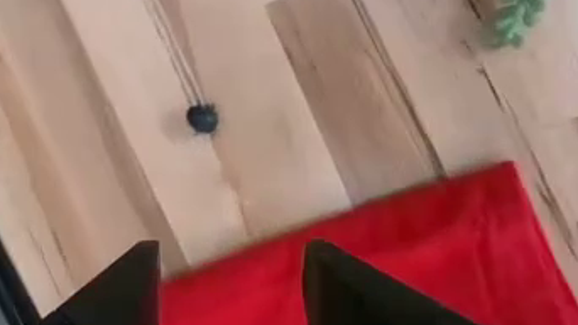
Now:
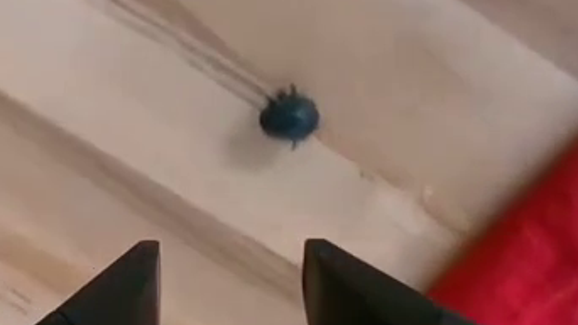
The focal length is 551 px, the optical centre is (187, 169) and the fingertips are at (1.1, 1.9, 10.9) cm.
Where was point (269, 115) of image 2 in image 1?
[193, 112]
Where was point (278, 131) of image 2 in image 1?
[193, 122]
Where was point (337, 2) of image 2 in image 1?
[257, 77]
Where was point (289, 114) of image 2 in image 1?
[203, 117]
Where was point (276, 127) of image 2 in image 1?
[193, 120]
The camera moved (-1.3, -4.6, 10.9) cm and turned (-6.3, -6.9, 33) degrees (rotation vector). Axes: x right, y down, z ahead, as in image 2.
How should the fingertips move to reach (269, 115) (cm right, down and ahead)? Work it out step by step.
In image 1: (193, 112)
Lens distortion: small
With the camera's turn undone = (193, 112) rotated by (6.3, 6.9, -33) degrees = (207, 40)
Parallax in y = 40 − 115 = -75 px
Pixels from centre = 40 − 169 = -129 px
Depth = (focal length × move down − pixels from centre × move ahead) / parallax = (551 × (-4.6) − (-129) × 10.9) / (-75) = (-2534.6 − (-1406.1)) / (-75) = -1128.5 / (-75) = 15.0 cm
Right of the camera = (x − centre x) × depth / focal length = (269 − 187) × 15.0 / 551 = 2.2 cm
Down from the camera = (y − centre y) × depth / focal length = (115 − 169) × 15.0 / 551 = -1.5 cm
From the fingertips = (right, down, depth) − fingertips = (2.2, -1.5, 15.0) − (1.1, 1.9, 10.9) = (1.1, -3.4, 4.1) cm
Between the fingers? no
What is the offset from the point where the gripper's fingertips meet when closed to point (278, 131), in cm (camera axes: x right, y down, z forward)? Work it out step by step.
In image 1: (193, 122)
Lens distortion: small
With the camera's turn undone = (193, 122) rotated by (6.3, 6.9, -33) degrees = (212, 49)
Parallax in y = 49 − 131 = -82 px
Pixels from centre = 49 − 169 = -120 px
Depth = (focal length × move down − pixels from centre × move ahead) / parallax = (551 × (-4.6) − (-120) × 10.9) / (-82) = (-2534.6 − (-1308)) / (-82) = -1226.6 / (-82) = 15.0 cm
Right of the camera = (x − centre x) × depth / focal length = (278 − 187) × 15.0 / 551 = 2.5 cm
Down from the camera = (y − centre y) × depth / focal length = (131 − 169) × 15.0 / 551 = -1.0 cm
From the fingertips = (right, down, depth) − fingertips = (2.5, -1.0, 15.0) − (1.1, 1.9, 10.9) = (1.4, -2.9, 4.1) cm
Between the fingers? no
